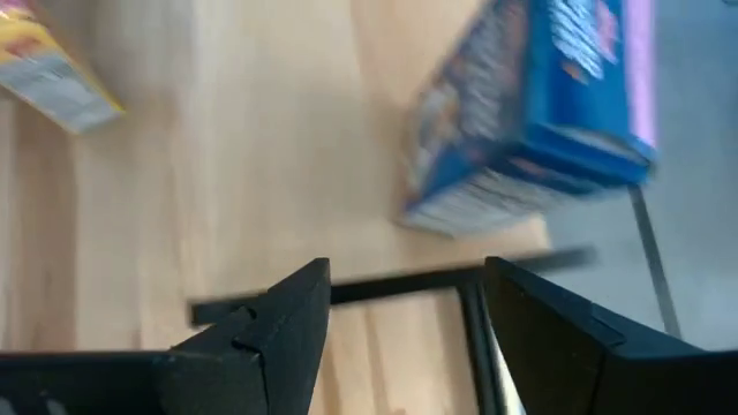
1. Check the photo: how much farther is the surface at (638, 246) than the surface at (283, 234)?
A: 2.364 m
B: 1.352 m
C: 4.133 m
B
2. Check the photo: how much farther is the surface at (667, 27) than the surface at (427, 30)?
A: 1.660 m
B: 2.500 m
A
3. the depth at the surface at (183, 110)?
A: 0.709 m
B: 0.336 m
C: 1.496 m
B
4. Tell me the distance from the camera to the surface at (370, 16).
A: 0.376 m
B: 0.089 m
C: 0.144 m
D: 0.232 m
D
5. How far do you reckon the surface at (427, 30) is from the surface at (667, 27)?
A: 2.353 m
B: 4.356 m
C: 1.271 m
D: 8.063 m
A
6. From where this photo was taken, how far away is the surface at (331, 360)?
A: 0.325 m
B: 0.170 m
A
7. How long would a straight line from the surface at (370, 16) to the surface at (638, 246) be?
A: 1.729 m
B: 7.188 m
C: 2.781 m
D: 4.471 m
A
